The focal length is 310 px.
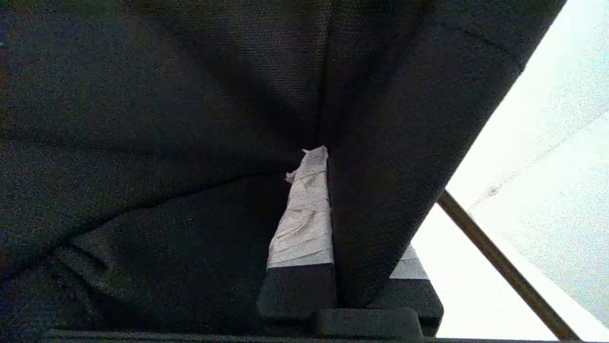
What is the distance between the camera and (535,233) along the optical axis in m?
0.54

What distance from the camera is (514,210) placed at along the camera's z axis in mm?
538
